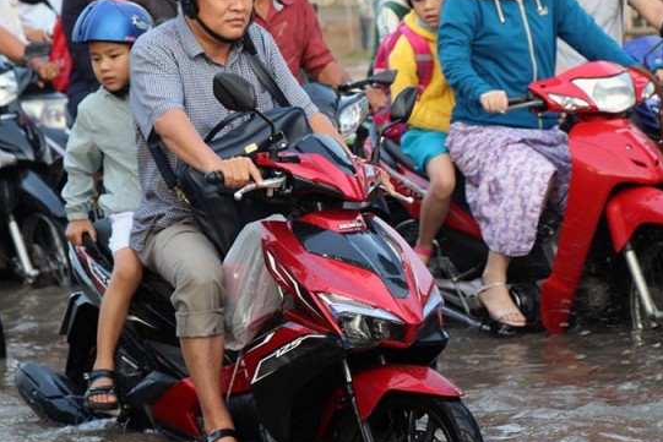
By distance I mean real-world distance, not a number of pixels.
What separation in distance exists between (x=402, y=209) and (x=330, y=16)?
57.4 feet

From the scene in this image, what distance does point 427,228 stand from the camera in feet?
26.0

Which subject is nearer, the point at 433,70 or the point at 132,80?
the point at 132,80

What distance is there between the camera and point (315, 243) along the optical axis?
5.26m

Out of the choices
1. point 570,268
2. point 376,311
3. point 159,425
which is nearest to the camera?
point 376,311

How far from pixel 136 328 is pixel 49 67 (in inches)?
181

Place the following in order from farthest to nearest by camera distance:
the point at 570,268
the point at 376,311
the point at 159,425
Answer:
1. the point at 570,268
2. the point at 159,425
3. the point at 376,311

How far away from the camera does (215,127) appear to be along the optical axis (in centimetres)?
568

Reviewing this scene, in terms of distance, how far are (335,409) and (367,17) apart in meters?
18.3

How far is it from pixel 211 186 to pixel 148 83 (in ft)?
1.46

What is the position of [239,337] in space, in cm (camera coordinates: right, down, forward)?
(-31, 40, 552)

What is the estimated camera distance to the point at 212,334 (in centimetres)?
557

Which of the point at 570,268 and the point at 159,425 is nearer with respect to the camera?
the point at 159,425

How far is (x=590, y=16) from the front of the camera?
7.72m

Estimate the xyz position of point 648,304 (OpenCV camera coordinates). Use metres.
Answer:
(1.40, 0.37, 7.11)

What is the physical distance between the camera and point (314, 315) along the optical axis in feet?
17.0

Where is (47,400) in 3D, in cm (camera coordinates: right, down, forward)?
(-116, 74, 659)

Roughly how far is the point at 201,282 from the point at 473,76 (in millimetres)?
2291

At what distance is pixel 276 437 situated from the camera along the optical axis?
5.48 meters

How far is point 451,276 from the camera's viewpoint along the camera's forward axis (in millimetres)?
8089

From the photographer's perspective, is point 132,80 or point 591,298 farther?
point 591,298

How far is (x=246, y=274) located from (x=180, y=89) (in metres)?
0.72

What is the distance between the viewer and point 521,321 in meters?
7.67
